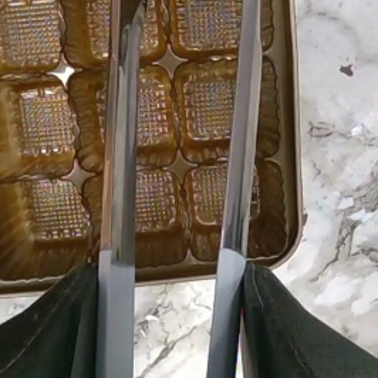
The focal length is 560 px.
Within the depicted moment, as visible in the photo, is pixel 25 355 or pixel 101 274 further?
pixel 101 274

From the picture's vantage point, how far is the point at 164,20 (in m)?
0.263

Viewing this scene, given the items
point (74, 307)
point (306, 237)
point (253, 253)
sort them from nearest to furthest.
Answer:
point (74, 307) → point (253, 253) → point (306, 237)

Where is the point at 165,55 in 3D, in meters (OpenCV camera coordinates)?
(-0.011, -0.063, 0.267)

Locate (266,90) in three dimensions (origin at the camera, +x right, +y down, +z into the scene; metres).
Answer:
(0.032, -0.041, 0.231)

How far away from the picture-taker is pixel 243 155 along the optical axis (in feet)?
0.452

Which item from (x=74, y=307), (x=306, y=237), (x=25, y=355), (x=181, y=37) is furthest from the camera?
(x=306, y=237)

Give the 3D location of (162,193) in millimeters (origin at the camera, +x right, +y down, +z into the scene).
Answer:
(-13, 3, 281)

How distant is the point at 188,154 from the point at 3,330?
188 mm

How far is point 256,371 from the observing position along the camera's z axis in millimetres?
114

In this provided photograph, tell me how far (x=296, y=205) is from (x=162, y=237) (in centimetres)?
7.4

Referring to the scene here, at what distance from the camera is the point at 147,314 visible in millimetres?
300

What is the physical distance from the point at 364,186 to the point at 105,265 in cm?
19.3

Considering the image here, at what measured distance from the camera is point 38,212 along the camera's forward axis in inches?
11.09

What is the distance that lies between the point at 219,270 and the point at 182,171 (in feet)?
0.505

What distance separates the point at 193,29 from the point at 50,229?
12.2cm

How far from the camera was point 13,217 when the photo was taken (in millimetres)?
273

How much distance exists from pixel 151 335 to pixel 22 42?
0.165 metres

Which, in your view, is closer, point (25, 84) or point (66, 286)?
point (66, 286)

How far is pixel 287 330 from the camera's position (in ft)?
0.310

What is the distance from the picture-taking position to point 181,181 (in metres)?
0.279

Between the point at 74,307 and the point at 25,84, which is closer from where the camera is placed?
the point at 74,307

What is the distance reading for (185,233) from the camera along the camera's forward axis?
0.280m
